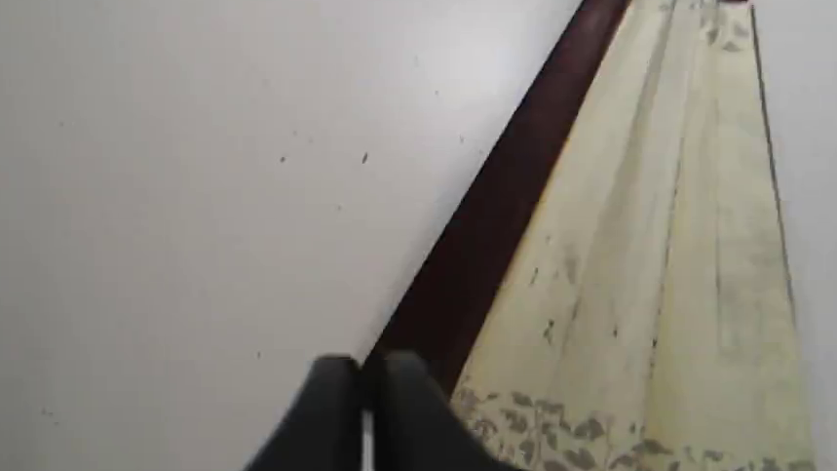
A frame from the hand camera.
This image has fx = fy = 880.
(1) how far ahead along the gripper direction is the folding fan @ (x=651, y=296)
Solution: 16.4 cm
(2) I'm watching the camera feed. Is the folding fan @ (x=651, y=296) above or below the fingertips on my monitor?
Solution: above
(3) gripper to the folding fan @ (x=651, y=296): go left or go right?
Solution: right
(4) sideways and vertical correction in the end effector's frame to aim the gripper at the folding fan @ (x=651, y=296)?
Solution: right by 9.9 cm; down by 6.1 cm
